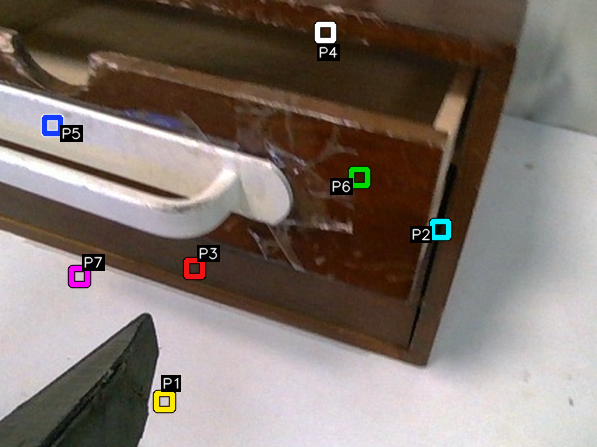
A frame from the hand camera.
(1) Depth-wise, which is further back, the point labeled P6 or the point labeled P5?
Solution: The point labeled P5
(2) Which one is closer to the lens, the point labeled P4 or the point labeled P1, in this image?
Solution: The point labeled P4
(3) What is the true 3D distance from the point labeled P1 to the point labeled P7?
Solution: Approximately 4.9 in
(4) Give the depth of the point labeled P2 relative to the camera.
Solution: Approximately 10.9 in
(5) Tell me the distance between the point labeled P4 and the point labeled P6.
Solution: Approximately 2.9 in
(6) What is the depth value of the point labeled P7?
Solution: Approximately 15.9 in
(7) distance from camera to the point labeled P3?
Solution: Approximately 14.8 in
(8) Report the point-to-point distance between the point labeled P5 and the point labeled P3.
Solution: Approximately 6.1 in
